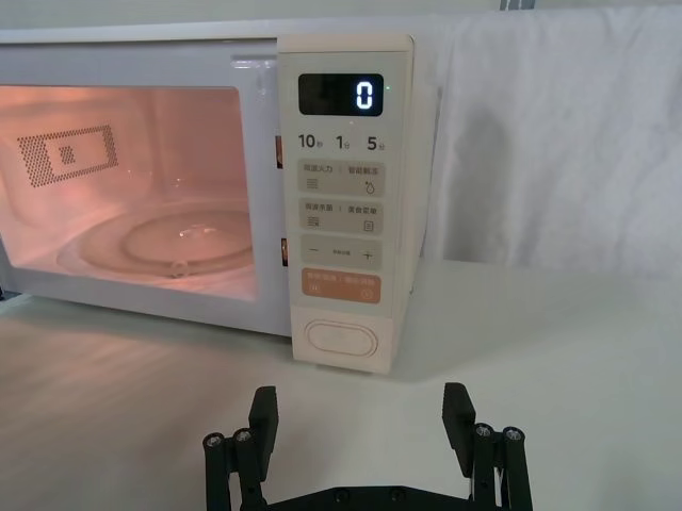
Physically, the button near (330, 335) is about 5.6 cm in length.
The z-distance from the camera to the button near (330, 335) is 32.6 cm.
